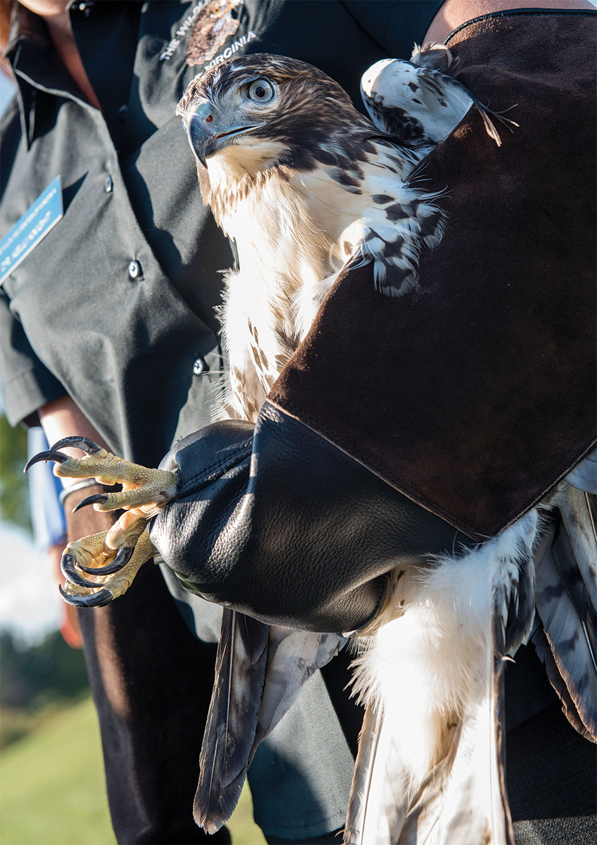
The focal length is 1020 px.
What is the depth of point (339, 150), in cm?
53.7
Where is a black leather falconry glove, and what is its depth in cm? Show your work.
Pixel: (289, 527)
Edge pixels: (163, 468), (469, 544)
Span in the image = √((469 - 163)² + (544 - 468)²) = 315 px
Physical span ≈ 13.9 cm
Depth = focal length · physical span / span in the image = 1020 · 13.9 / 315 = 45.0 cm
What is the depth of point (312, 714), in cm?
58.1
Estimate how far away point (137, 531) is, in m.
0.473
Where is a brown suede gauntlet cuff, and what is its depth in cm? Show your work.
Pixel: (479, 299)
Edge pixels: (420, 502), (560, 16)
Span in the image = √((560 - 420)² + (502 - 16)²) = 506 px
Physical span ≈ 22.1 cm
Depth = focal length · physical span / span in the image = 1020 · 22.1 / 506 = 44.5 cm
